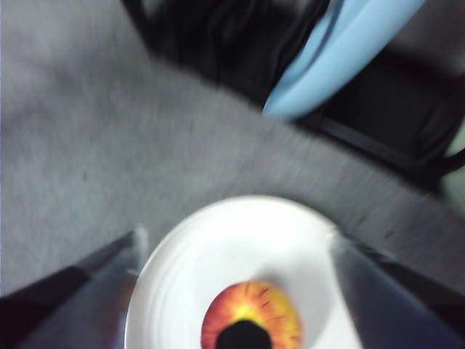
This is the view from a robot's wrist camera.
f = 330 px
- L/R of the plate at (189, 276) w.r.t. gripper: Left.
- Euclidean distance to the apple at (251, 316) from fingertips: 103 mm.
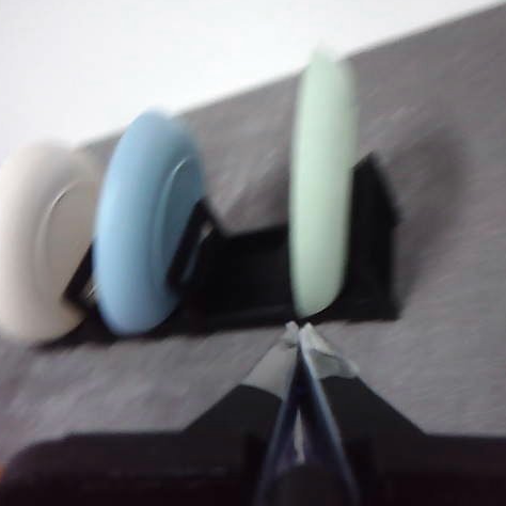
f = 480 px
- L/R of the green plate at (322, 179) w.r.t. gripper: Right.
